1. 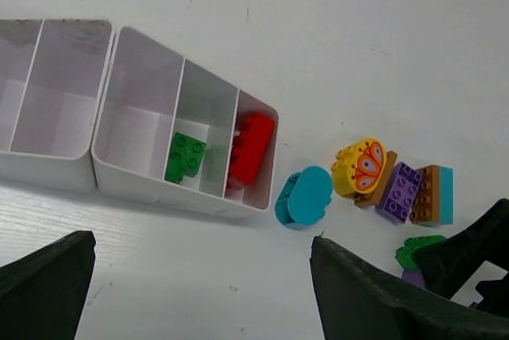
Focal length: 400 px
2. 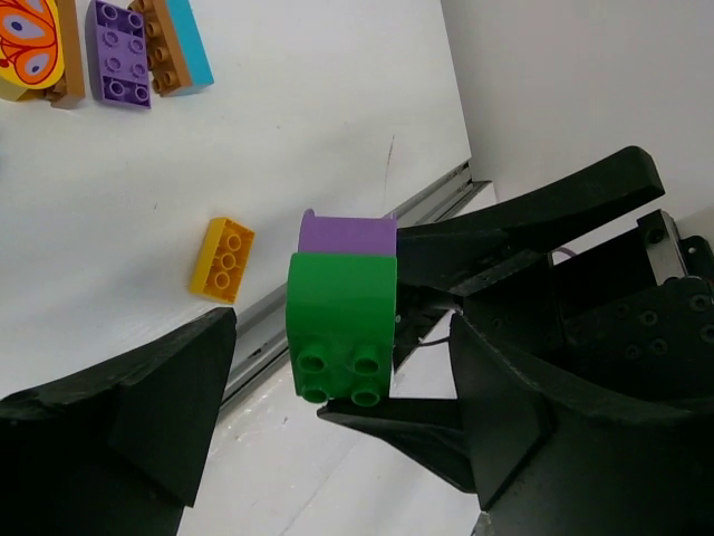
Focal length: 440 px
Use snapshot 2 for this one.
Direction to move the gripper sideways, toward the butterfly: left.
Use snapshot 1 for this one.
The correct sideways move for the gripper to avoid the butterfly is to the left.
